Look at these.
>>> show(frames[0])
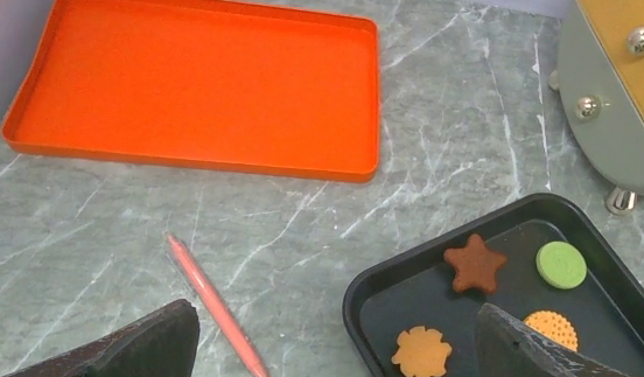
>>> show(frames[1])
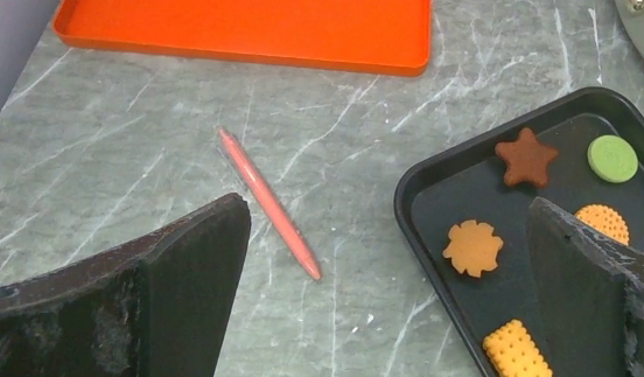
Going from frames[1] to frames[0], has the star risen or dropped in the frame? dropped
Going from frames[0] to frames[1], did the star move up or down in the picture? up
